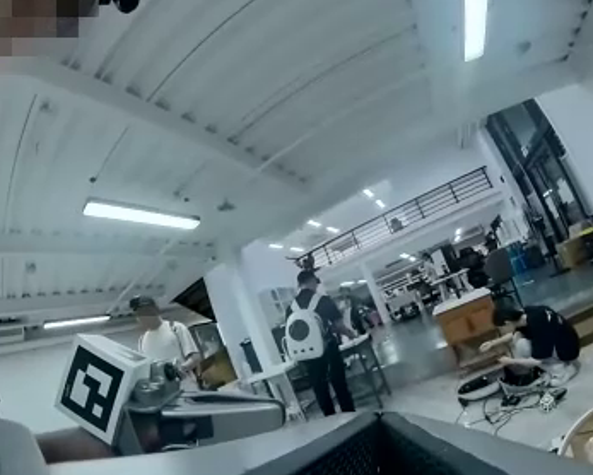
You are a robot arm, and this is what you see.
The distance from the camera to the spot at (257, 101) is 214.9 cm.
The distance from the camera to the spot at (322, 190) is 342.8 cm.
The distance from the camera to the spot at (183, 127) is 203.7 cm.
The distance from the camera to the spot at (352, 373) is 273.0 cm.
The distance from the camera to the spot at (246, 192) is 332.4 cm.
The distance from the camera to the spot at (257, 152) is 275.3 cm.
